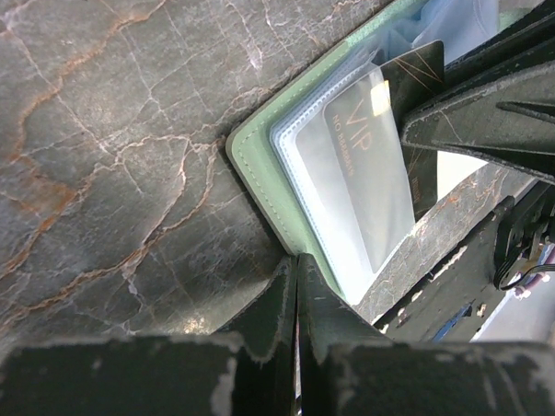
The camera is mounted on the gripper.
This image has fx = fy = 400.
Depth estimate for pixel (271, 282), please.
114 mm
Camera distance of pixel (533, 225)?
324 mm
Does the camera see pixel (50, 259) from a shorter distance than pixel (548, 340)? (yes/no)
yes
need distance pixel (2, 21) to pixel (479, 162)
215 mm
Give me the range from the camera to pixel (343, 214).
145 mm
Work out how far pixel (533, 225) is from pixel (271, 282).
304 mm
